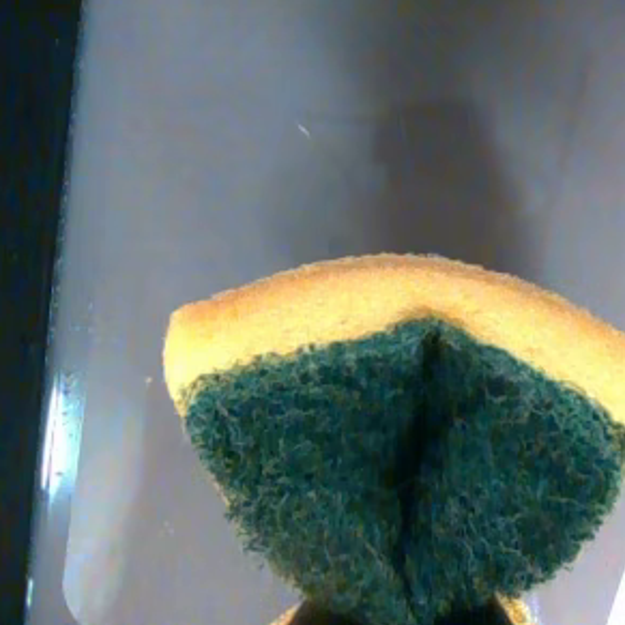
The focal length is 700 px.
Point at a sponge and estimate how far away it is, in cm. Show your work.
Location: (424, 415)
Edge pixels: (303, 268), (546, 578)
Span in the image = √((546 - 303)² + (578 - 268)²) = 394 px
True span ≈ 4.6 cm
Depth = focal length × true span / span in the image = 700 × 4.6 / 394 = 8.2 cm
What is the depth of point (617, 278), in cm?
17.1
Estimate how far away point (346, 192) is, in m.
0.169
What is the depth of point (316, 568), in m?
0.075
